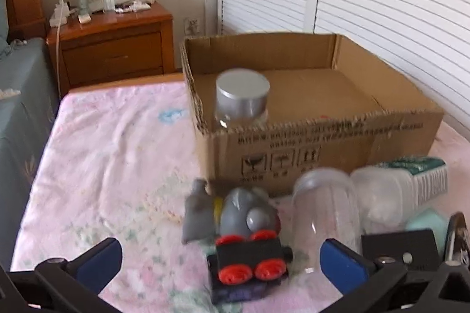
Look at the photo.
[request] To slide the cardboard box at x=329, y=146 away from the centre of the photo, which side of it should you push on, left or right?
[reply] left
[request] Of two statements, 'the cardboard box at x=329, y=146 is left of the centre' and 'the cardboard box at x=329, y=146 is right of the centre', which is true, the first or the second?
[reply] the second
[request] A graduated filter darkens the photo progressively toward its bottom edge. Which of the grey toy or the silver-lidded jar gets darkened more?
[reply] the grey toy
